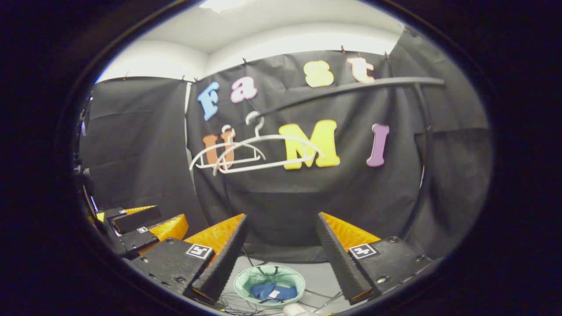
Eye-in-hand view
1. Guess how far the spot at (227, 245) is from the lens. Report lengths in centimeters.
Approx. 8.2 cm
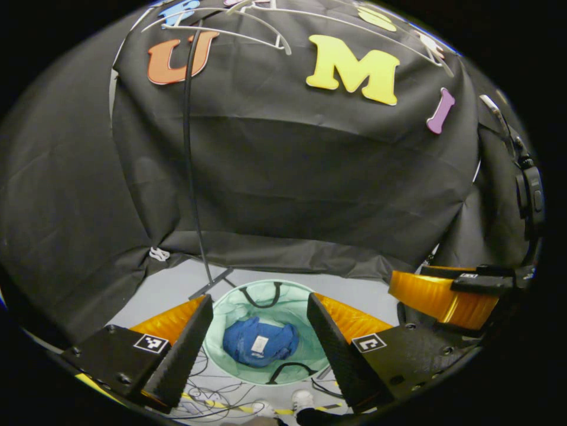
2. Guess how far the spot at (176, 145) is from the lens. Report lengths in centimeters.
Approx. 59.2 cm
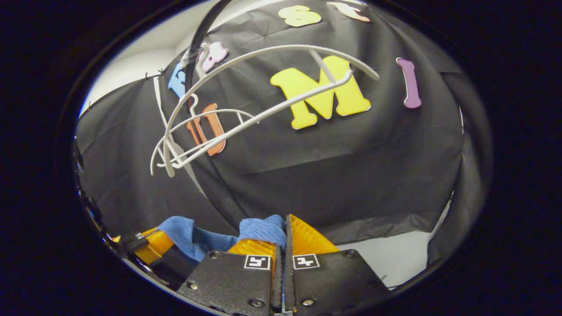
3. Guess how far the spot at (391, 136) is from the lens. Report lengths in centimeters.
Approx. 48.9 cm
